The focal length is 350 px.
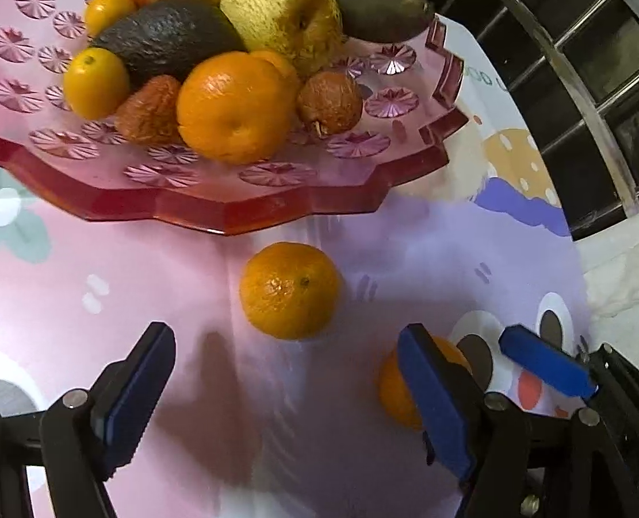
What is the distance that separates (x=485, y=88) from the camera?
31.4 cm

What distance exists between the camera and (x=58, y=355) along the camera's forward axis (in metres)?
0.117

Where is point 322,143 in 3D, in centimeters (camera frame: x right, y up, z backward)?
(0.2, 5.4, -16.0)

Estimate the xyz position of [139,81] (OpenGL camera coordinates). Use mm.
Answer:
(-80, 80, -130)

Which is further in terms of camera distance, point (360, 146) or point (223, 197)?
point (360, 146)

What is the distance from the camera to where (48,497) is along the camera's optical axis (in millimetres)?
93

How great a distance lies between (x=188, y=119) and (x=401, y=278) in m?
0.136

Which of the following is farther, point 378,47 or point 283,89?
point 378,47

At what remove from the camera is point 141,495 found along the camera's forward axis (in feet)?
0.369

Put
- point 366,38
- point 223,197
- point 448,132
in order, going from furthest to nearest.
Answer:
point 366,38 → point 448,132 → point 223,197

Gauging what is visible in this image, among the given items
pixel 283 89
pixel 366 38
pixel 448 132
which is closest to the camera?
pixel 283 89

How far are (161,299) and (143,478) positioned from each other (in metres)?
0.082

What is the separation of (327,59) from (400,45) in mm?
53

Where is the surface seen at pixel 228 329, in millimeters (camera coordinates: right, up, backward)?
(-40, -31, -151)

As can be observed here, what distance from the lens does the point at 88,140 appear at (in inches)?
4.53

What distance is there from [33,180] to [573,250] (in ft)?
1.301

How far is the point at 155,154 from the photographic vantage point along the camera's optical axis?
0.431ft

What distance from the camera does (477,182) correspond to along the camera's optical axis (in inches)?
9.81

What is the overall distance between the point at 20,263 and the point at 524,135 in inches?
16.78

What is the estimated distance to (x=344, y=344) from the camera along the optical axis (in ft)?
0.556

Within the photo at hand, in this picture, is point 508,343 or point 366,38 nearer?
point 508,343

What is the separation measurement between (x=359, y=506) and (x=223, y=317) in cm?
11.9

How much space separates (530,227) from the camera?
0.262 m
